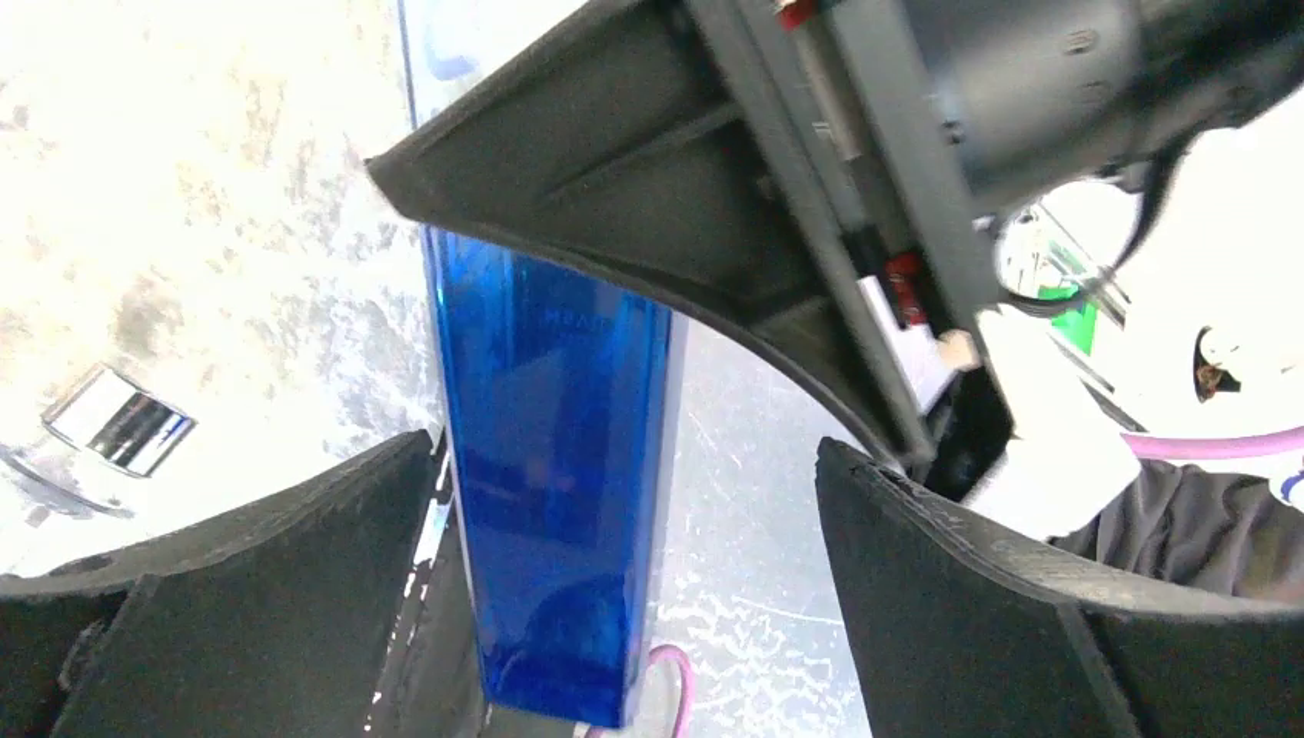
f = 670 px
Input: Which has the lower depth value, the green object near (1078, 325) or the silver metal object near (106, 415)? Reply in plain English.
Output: Of the two, the green object near (1078, 325) and the silver metal object near (106, 415), the one nearest the camera is the silver metal object.
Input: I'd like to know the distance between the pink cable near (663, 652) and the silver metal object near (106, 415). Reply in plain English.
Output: Going straight from the pink cable near (663, 652) to the silver metal object near (106, 415) covers 32.4 centimeters.
